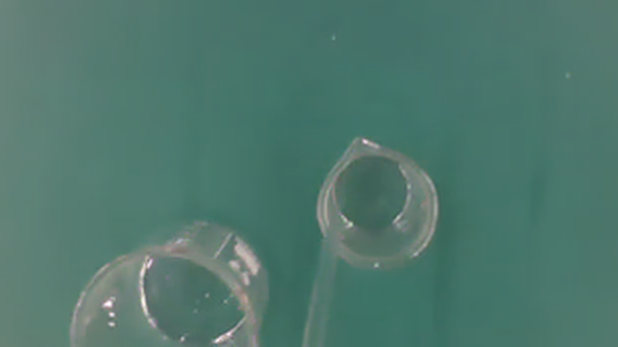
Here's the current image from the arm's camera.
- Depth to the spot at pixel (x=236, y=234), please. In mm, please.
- 519 millimeters
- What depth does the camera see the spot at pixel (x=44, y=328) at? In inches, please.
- 20.8 inches
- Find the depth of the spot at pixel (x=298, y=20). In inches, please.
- 19.9 inches
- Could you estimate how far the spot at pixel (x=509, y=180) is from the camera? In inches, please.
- 20.1 inches
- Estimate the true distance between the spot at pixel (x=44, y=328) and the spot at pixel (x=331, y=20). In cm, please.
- 24.5 centimeters
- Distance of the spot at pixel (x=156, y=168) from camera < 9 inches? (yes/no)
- no
